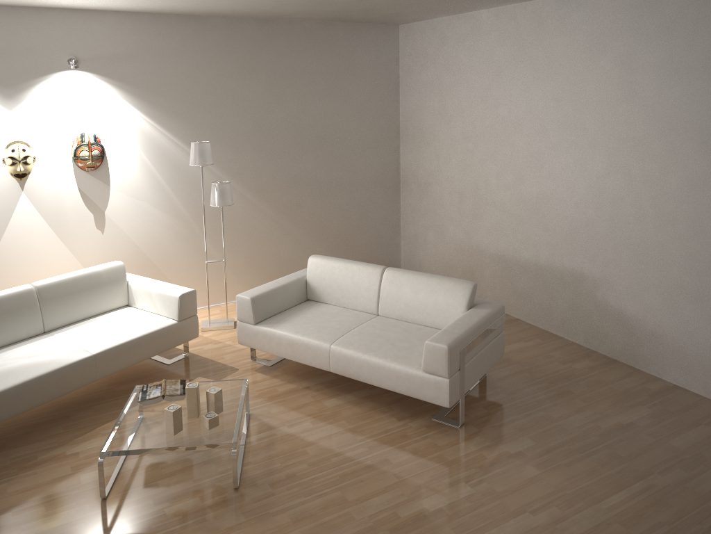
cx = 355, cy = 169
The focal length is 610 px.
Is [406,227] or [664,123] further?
[406,227]

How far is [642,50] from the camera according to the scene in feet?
14.0

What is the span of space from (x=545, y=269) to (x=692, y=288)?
1.29m

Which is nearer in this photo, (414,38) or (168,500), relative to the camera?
(168,500)

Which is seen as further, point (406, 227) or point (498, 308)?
point (406, 227)

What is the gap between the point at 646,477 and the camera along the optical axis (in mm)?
3242

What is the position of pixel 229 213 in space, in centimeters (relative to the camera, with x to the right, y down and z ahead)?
(-124, 43, 599)

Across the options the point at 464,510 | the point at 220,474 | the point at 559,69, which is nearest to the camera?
the point at 464,510

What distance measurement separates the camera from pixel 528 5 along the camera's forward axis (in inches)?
202

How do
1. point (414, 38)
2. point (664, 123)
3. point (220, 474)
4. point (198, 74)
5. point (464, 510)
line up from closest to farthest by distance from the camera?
point (464, 510), point (220, 474), point (664, 123), point (198, 74), point (414, 38)

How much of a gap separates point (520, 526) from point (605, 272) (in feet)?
7.58

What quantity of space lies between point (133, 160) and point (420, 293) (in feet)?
9.41

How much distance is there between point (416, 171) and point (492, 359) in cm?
287

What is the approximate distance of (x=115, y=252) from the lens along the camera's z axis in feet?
18.0

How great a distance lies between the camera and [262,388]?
4301 millimetres

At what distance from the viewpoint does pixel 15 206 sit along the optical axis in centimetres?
504

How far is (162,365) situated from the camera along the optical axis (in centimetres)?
469

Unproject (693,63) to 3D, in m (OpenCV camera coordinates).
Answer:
(2.21, -0.69, 3.96)

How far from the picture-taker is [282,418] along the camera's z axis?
3899mm

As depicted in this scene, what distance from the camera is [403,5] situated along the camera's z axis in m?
5.23

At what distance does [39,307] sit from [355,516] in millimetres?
2722

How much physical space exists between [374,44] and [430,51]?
0.67 metres

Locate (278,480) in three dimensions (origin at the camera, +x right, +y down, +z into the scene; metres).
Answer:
(-0.42, 1.67, 3.27)
